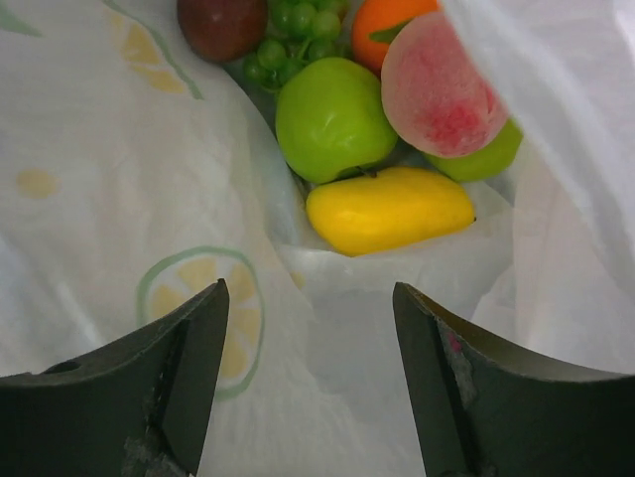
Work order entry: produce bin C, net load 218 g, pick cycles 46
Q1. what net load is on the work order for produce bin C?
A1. 218 g

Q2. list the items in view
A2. Green grapes, a round green fruit, a yellow fruit, a pinkish peach, an orange fruit, a dark brownish-red fruit, another green fruit partly hidden, the printed white material and two gripper fingers.

Q3. How far is the green apple located at (x=335, y=116) laterally from where the fingertips are?
A3. 0.015 metres right.

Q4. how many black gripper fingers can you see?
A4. There are two black gripper fingers.

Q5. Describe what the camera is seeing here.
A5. A black two-fingered gripper is pointed into a white bag or cloth with a citrus slice print, with a pile of assorted fruit at the far end.

